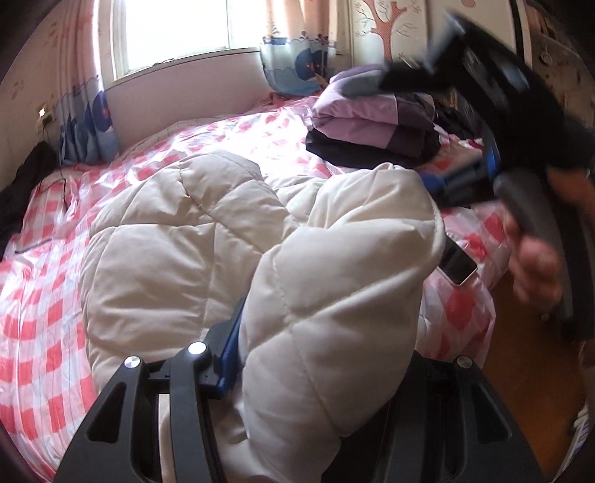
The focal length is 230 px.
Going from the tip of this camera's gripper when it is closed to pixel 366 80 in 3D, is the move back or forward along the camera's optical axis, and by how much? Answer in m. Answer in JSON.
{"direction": "back", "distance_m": 0.029}

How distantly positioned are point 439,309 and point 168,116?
4.307ft

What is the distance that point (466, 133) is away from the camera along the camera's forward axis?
0.672 metres

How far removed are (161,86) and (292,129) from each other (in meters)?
0.784

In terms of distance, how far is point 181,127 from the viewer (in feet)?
2.916

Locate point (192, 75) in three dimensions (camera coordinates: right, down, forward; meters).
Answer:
(-0.562, -0.917, 0.850)

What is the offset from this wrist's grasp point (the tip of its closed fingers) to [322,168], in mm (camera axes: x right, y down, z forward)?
(50, -205, 328)

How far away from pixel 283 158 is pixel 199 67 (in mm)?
913

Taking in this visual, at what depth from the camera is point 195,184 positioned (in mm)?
184

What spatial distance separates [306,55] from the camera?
997 millimetres

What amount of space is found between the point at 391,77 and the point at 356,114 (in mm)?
397

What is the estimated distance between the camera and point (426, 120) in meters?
0.380

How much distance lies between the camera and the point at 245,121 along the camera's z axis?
856 mm

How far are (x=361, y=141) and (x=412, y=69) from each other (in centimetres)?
42.3

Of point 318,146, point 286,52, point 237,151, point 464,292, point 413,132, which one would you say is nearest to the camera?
point 464,292

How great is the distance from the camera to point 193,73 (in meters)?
0.843

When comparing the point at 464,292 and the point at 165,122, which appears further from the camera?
the point at 165,122

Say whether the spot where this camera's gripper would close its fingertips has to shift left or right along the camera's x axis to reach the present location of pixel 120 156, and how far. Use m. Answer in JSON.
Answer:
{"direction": "left", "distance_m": 0.859}

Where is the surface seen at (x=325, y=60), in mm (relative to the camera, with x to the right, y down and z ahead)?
(175, -1258, 1126)

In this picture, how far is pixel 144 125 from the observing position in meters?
0.834

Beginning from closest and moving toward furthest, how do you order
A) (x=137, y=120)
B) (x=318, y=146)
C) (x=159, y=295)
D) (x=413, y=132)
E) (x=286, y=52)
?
(x=159, y=295), (x=413, y=132), (x=318, y=146), (x=137, y=120), (x=286, y=52)

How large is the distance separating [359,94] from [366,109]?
1.272ft

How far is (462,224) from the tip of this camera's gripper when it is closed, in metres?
0.332

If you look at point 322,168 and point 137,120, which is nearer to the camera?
point 322,168

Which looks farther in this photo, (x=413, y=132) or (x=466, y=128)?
(x=466, y=128)

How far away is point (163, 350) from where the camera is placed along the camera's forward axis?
4.29 inches

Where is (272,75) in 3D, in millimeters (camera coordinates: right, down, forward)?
(-154, -989, 1017)
